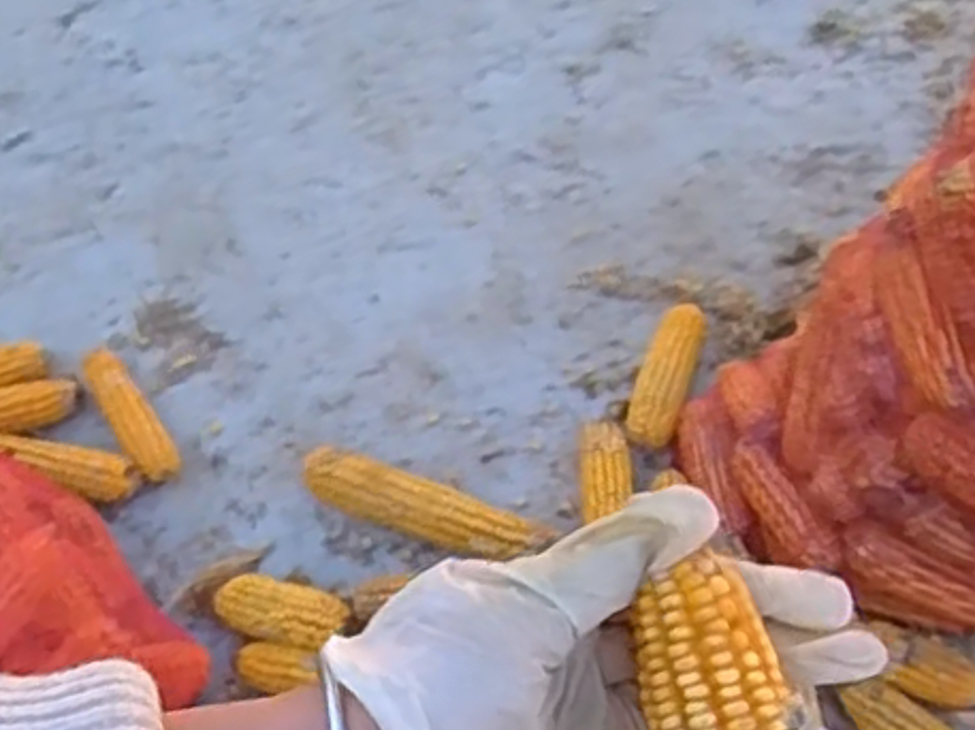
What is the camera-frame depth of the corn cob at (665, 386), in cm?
99.5
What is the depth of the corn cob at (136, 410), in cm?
97.9
